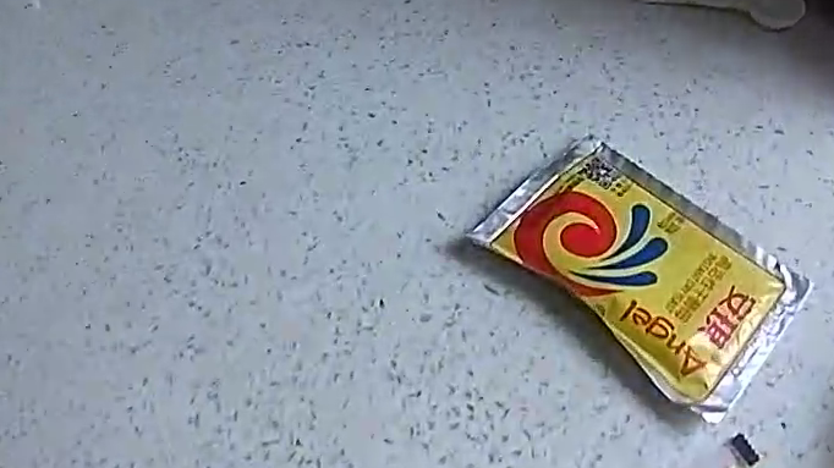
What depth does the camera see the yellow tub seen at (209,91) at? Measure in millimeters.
I don't see a yellow tub.
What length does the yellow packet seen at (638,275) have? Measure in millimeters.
100mm
